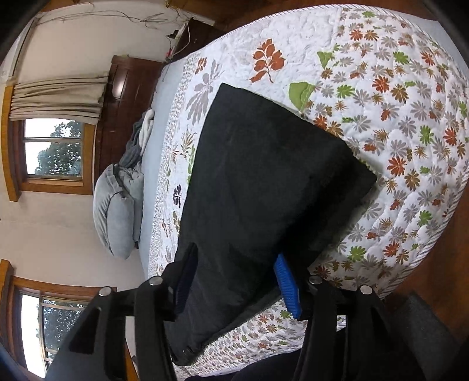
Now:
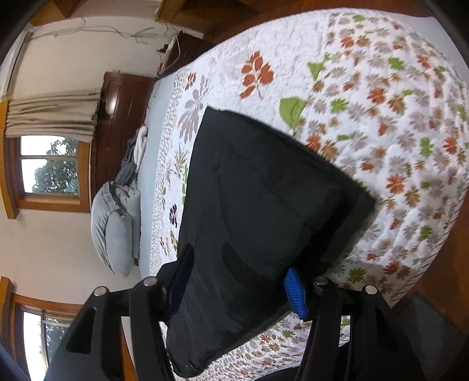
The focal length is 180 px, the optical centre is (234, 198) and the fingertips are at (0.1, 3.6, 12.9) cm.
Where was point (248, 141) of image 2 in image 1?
[259, 112]
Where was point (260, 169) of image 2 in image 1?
[270, 134]
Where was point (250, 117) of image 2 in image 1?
[261, 96]
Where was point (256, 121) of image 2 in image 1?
[267, 99]
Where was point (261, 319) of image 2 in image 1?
[261, 293]
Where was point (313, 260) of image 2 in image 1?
[311, 241]
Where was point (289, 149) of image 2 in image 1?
[298, 120]
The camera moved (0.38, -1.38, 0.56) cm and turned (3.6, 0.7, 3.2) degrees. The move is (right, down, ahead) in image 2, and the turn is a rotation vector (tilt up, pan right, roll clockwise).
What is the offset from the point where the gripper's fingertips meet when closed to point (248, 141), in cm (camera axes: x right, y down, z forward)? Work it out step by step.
Match in image 1: (259, 112)
Lens distortion: too large to triangulate
Depth by eye: about 15.6 cm
Right of the camera: about 1.3 cm
Down from the camera: about -5.2 cm
Offset = (right, down, depth) - fingertips = (1.3, -5.2, 15.6) - (0.1, 3.6, 12.9) = (1.2, -8.8, 2.7) cm
Is that point where the fingertips would close? no
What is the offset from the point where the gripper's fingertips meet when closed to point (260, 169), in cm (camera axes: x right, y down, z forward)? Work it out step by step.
Match in image 1: (270, 134)
Lens distortion: too large to triangulate
Depth by eye: about 14.0 cm
Right of the camera = (x - centre x) * depth / focal length = (260 - 234) * 14.0 / 180 = 2.0 cm
Down from the camera = (y - centre y) * depth / focal length = (169 - 198) * 14.0 / 180 = -2.3 cm
Offset = (right, down, depth) - fingertips = (2.0, -2.3, 14.0) - (0.1, 3.6, 12.9) = (1.9, -5.9, 1.1) cm
Is that point where the fingertips would close? no
